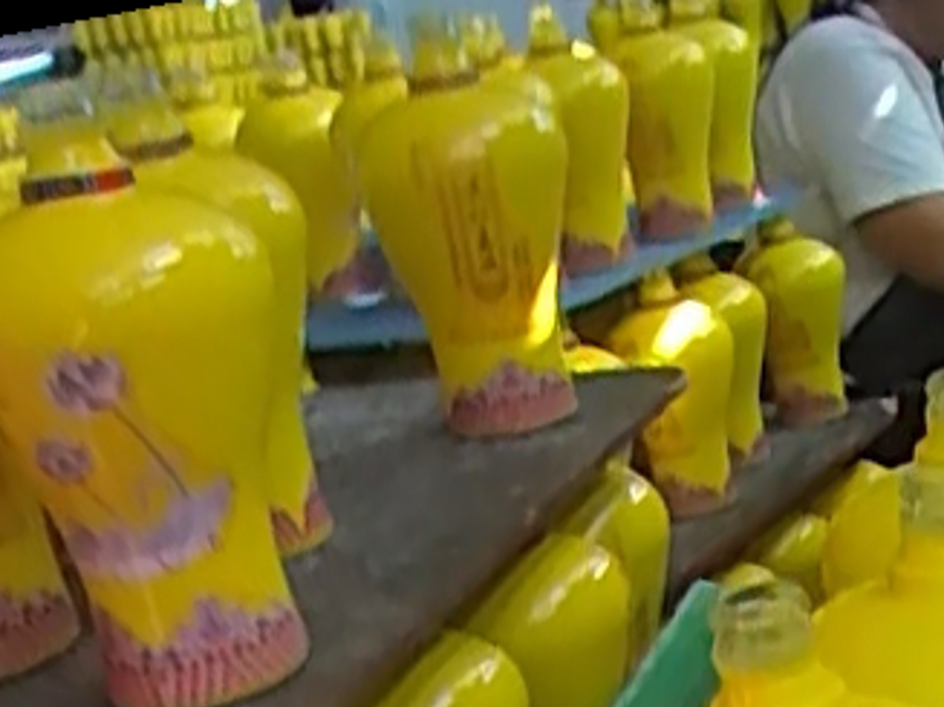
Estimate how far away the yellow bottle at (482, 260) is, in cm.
79.5
